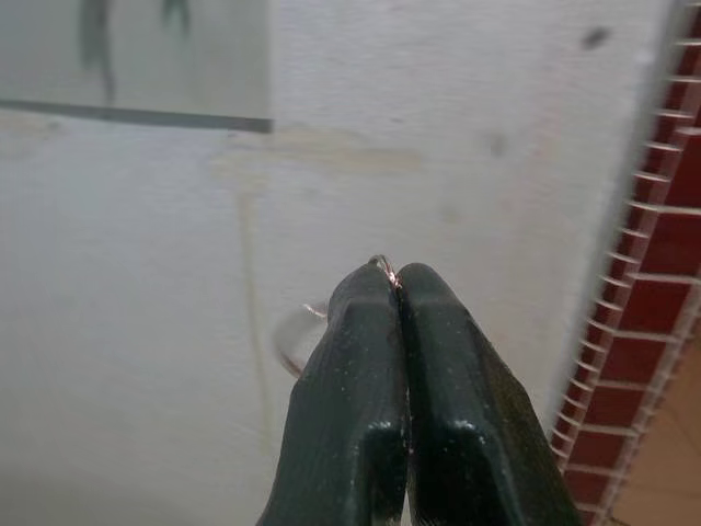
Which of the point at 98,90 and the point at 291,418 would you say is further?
the point at 98,90

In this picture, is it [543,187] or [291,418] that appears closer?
[291,418]

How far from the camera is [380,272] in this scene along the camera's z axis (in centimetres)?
9.4

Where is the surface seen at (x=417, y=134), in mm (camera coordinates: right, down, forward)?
(50, -89, 320)

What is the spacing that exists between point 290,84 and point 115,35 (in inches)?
5.05

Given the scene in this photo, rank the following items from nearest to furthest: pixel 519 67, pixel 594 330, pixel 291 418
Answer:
pixel 291 418 → pixel 519 67 → pixel 594 330

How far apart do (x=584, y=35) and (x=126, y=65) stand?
314mm

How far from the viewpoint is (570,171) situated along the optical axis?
1.039 ft

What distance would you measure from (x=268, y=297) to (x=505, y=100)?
0.253 metres

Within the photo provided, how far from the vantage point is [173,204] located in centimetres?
37.5

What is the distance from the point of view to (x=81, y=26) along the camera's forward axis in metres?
0.312

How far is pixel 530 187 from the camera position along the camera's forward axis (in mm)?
325

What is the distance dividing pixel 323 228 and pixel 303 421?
1.012ft

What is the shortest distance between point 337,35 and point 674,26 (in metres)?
0.198

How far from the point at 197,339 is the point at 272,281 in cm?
11.1

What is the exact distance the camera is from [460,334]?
0.069m

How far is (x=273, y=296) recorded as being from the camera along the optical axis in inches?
15.90

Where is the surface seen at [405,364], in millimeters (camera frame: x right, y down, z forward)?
(9, 17, 69)

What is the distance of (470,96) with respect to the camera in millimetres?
303

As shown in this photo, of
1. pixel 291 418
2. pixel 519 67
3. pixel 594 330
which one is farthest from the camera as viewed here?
pixel 594 330

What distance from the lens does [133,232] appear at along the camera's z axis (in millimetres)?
395

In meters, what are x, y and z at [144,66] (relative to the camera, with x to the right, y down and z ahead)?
(-0.149, -0.139, 0.320)

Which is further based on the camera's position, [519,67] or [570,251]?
[570,251]
